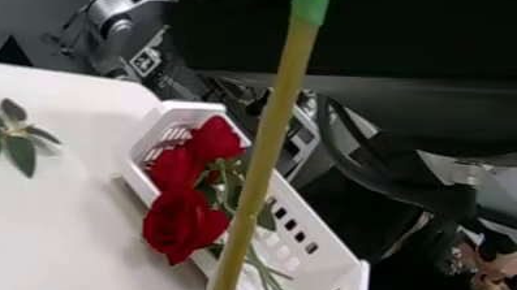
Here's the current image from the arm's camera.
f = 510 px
* **the red rose at column 177, row 225 aperture needed (cm):** 8
* **depth at the red rose at column 177, row 225 (cm):** 57
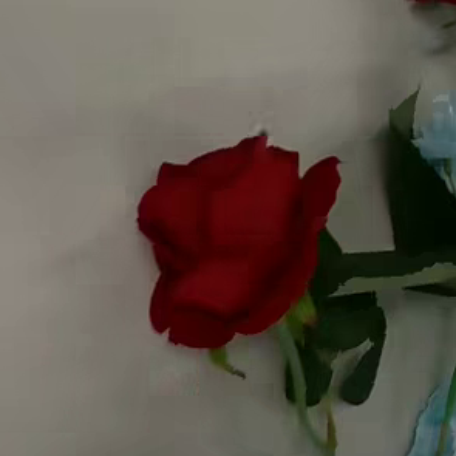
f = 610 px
* **depth at the red rose at column 241, row 240 (cm):** 21
